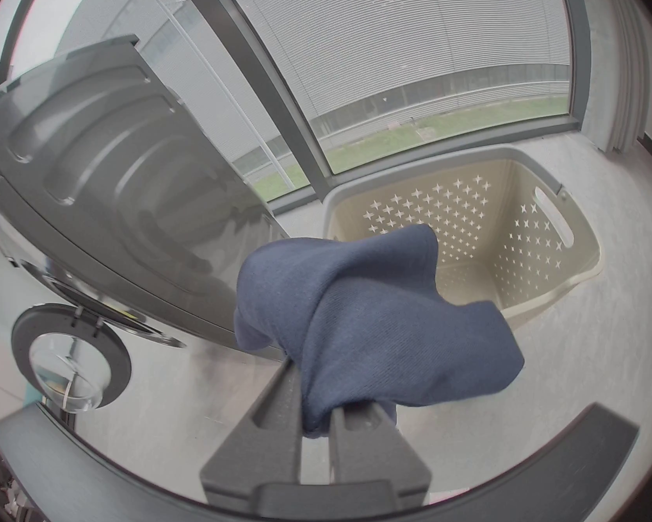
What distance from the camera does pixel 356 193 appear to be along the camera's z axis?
0.351m

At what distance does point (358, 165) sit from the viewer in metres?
0.878

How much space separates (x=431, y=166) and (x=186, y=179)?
0.433 meters

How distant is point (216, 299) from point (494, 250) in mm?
611

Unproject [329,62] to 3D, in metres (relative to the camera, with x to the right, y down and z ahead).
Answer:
(0.026, -0.686, 0.514)

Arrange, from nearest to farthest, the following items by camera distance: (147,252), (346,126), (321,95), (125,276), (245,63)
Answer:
(125,276)
(147,252)
(245,63)
(321,95)
(346,126)

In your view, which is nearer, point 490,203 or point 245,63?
point 490,203

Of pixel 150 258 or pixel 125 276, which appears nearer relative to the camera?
pixel 125 276

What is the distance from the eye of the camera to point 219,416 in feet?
1.791

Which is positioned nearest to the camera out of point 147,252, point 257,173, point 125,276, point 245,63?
point 125,276

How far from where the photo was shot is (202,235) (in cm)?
32.1

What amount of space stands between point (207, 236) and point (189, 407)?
0.751 m

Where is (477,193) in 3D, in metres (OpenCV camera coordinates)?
(0.293, -0.123, 0.326)

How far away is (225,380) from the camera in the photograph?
0.618 metres

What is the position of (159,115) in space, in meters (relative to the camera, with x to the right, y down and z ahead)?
(-0.300, -0.263, 0.239)

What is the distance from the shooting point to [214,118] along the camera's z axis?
62.4cm

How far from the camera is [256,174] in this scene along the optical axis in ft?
2.890

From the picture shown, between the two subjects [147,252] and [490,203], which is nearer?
[147,252]

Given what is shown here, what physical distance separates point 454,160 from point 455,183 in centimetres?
4.6

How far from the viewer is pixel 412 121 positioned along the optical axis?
27.76 inches

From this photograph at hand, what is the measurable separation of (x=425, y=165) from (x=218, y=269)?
16.07 inches

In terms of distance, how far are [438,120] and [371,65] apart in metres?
0.374

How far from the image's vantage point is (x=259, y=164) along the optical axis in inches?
32.77
